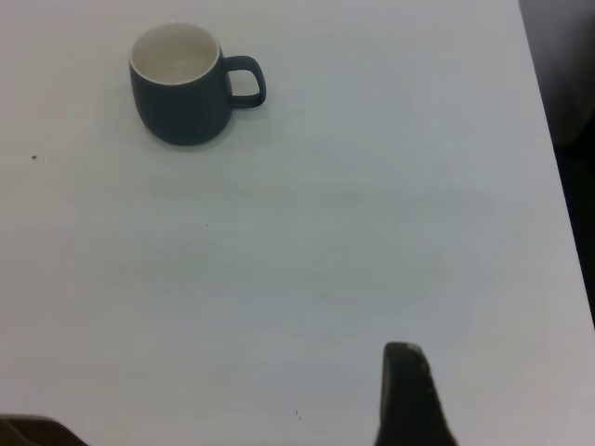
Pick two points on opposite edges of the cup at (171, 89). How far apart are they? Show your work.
Actual span ≈ 9.8 cm
Opposite edges: (139, 113), (222, 54)
Span in pixels = sqrt((222 - 139)^2 + (113 - 54)^2) = 102 px
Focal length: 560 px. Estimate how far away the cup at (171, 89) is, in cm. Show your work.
Distance from the camera = focal length * actual span / span in pixels = 560 * 9.8 / 102 = 53.8 cm
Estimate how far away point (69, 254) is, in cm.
50.2
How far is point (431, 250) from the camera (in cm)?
51.5
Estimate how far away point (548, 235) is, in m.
0.53
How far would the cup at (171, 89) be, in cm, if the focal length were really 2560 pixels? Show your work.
Distance from the camera = focal length * actual span / span in pixels = 2560 * 9.8 / 102 = 246.0 cm
